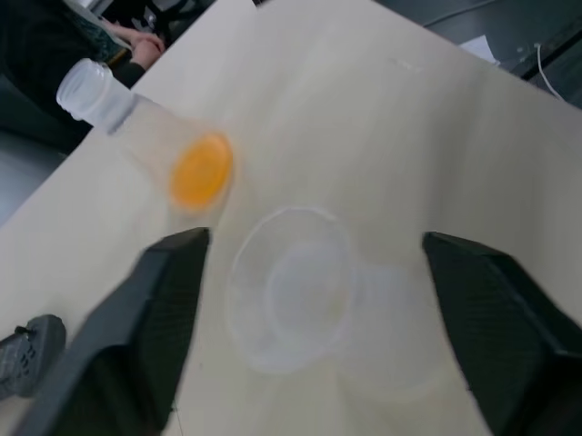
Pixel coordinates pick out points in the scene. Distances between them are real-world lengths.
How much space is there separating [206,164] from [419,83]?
23.4 centimetres

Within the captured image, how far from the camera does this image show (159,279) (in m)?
0.066

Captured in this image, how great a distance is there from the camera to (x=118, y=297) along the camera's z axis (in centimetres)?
6.3

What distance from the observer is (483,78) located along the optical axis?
0.311 meters

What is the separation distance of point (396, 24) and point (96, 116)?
33.2cm

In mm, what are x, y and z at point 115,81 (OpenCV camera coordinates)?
(-165, -128, 333)

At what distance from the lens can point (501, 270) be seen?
0.227ft

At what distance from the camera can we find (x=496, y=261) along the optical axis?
7.2 centimetres

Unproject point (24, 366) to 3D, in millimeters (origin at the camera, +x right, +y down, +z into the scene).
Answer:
(-326, 183, 427)

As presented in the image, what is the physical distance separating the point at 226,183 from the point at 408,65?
235 millimetres

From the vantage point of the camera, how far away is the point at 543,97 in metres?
0.276

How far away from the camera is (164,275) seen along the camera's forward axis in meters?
0.068

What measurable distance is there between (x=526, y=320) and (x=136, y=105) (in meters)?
0.353

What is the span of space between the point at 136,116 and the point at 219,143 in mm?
97

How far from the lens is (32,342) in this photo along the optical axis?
17.28 inches

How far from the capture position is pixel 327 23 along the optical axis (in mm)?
470

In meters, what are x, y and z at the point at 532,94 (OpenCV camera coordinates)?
(0.192, -0.098, 0.282)
